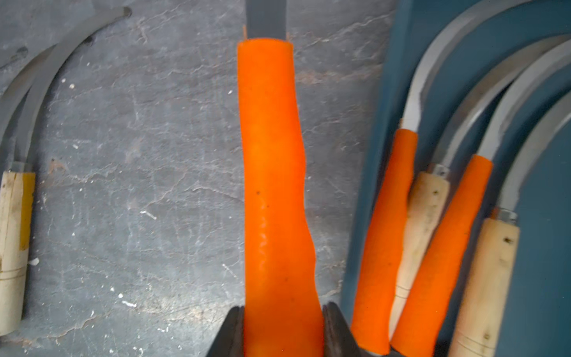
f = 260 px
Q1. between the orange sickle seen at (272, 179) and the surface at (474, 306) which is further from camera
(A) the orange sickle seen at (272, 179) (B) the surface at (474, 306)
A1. B

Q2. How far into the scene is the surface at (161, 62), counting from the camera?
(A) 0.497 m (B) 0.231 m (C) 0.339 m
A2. B

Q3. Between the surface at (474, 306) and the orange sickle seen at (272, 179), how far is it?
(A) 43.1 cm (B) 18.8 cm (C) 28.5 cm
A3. B

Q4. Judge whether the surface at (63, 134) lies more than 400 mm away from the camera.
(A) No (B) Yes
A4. A

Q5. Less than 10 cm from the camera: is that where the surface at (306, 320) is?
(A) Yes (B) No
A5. A

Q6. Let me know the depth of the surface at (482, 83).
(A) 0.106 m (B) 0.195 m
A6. B

